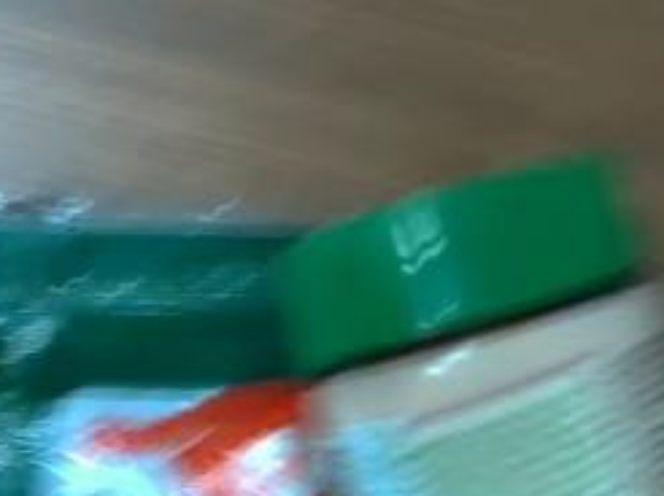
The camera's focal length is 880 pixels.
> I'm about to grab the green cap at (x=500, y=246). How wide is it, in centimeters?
2.5cm.
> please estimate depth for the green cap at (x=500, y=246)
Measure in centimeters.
14.9cm.
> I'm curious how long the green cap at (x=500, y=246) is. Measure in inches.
2.7in.
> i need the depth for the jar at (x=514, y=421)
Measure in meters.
0.140m.
